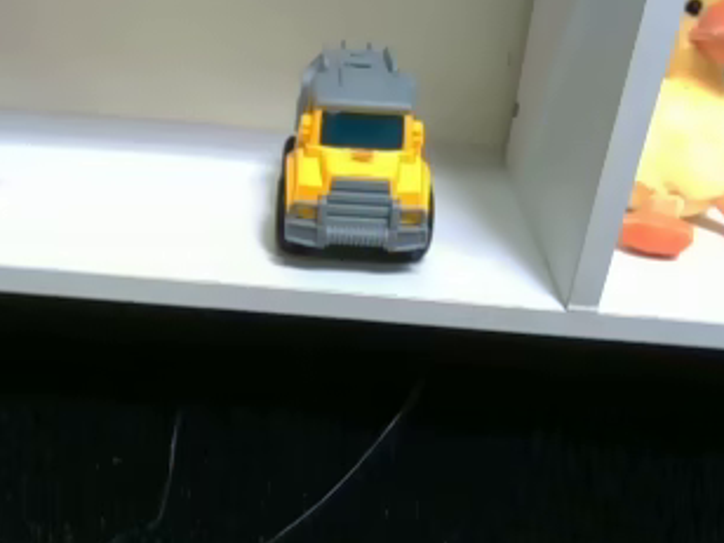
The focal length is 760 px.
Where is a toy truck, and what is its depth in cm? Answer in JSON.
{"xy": [356, 175], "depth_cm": 28.1}
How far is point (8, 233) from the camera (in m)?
0.32
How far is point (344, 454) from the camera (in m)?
0.36
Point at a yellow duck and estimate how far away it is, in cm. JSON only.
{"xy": [696, 146], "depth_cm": 34.2}
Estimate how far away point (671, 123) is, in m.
0.34
